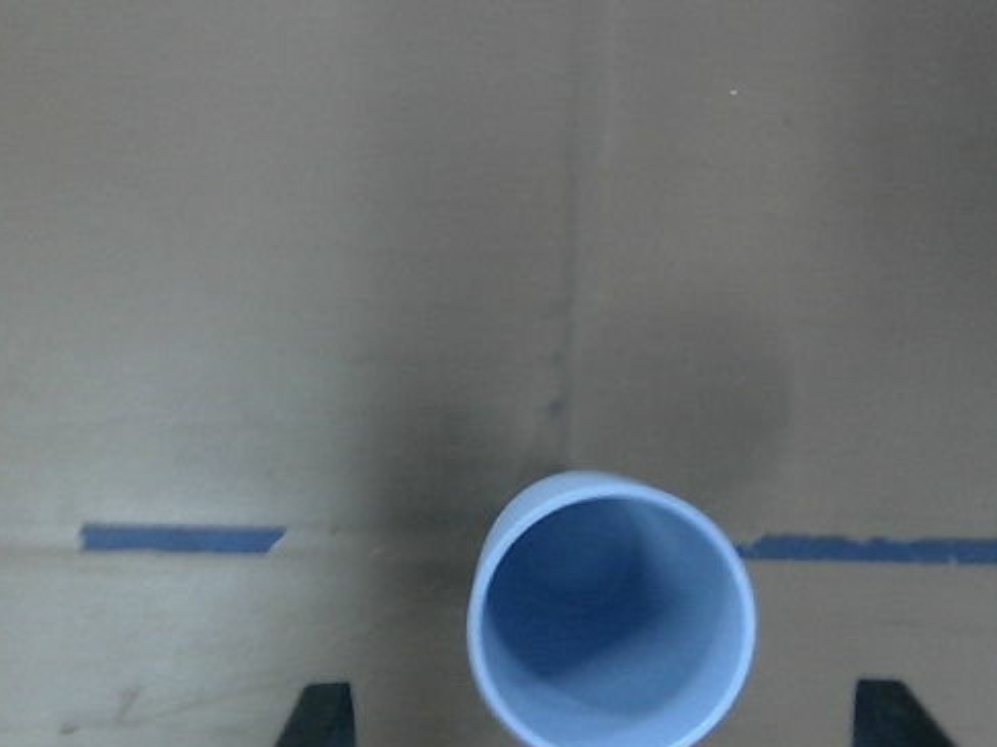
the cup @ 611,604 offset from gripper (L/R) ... 1.6 centimetres right
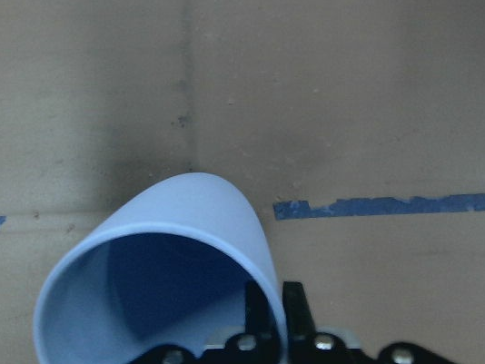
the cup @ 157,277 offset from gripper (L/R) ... 5.5 centimetres left
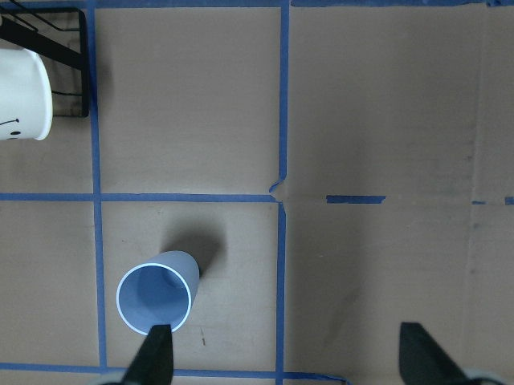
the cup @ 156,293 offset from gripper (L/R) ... 14.1 centimetres left
